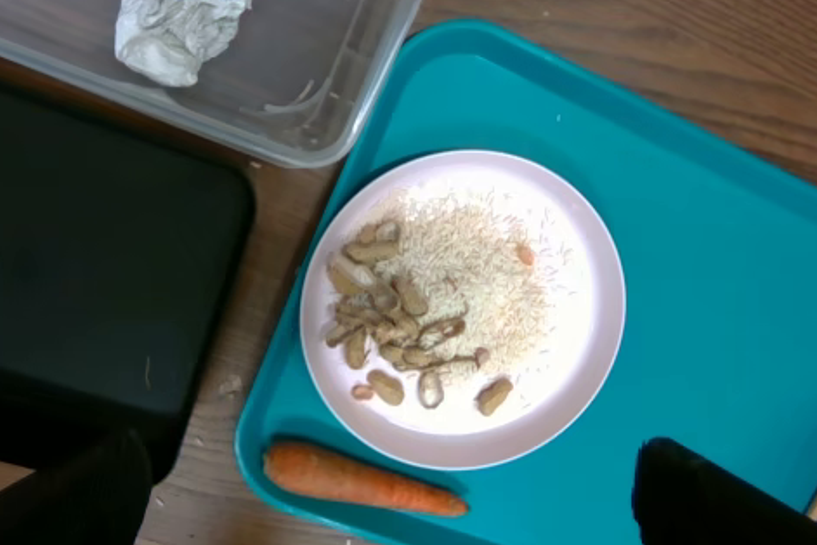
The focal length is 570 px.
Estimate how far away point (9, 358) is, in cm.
31.3
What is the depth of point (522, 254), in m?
0.327
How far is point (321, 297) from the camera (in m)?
0.316
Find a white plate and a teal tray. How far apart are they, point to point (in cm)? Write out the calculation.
White plate: at (464, 441), depth ≈ 34.3 cm
Teal tray: at (783, 287), depth ≈ 35.8 cm
Offset in the image plane ≈ 22.7 cm
Depth offset = 35.8 − 34.3 = 1.5 cm
Distance = √(offset in the image plane² + depth offset²) = √(22.7² + 1.5²) = 22.7 cm
